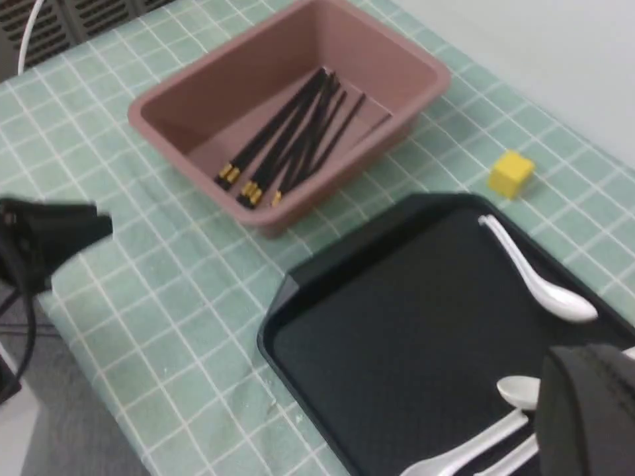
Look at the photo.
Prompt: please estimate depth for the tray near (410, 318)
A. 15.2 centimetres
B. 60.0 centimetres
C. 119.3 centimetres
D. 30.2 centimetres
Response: B.

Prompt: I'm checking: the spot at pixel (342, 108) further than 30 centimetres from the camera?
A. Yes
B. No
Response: A.

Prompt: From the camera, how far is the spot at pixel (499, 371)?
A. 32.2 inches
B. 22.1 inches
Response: B.

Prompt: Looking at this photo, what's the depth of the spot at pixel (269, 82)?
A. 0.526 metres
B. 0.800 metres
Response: B.

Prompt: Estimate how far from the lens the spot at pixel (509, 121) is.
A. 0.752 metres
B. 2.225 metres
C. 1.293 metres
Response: A.

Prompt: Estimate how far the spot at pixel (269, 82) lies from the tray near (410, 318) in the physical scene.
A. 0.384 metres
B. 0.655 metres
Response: A.

